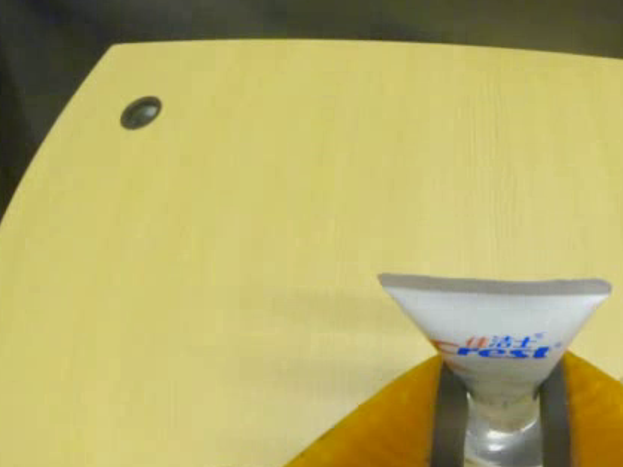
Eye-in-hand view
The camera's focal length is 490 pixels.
Compared with the spot at (x=500, y=250), the spot at (x=339, y=152) is farther from the lens by 0.083m.
Along the camera's viewing axis, the spot at (x=237, y=229) is 0.400m out.
Measured from the camera, the closer of the spot at (x=252, y=131) and the spot at (x=216, y=437) is the spot at (x=216, y=437).
In camera coordinates, the spot at (x=522, y=192) has a depth of 0.374m.
The camera depth at the spot at (x=298, y=188) is 0.415m.
